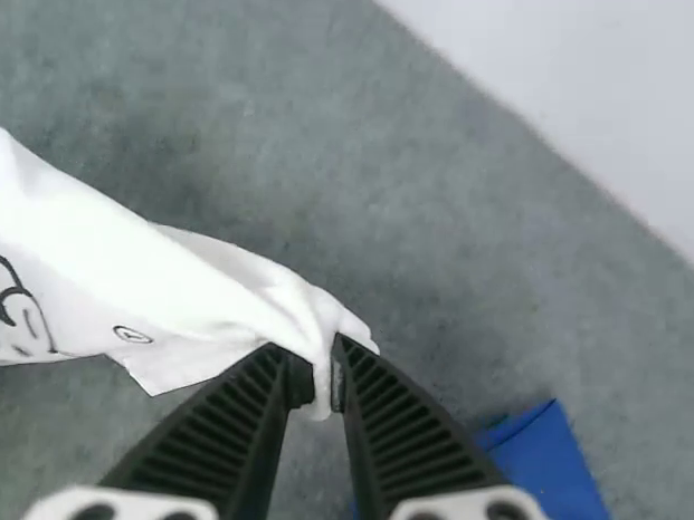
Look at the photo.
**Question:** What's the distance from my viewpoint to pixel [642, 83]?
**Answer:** Roughly 38.3 cm from the viewpoint.

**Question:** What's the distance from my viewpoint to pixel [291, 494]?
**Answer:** Roughly 32.5 cm from the viewpoint.

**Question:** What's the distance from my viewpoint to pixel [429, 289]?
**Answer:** Roughly 39.2 cm from the viewpoint.

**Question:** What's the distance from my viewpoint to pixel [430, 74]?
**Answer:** Roughly 43.5 cm from the viewpoint.

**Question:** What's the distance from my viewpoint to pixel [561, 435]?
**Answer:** Roughly 34.2 cm from the viewpoint.

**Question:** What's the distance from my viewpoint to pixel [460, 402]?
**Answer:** Roughly 38.1 cm from the viewpoint.

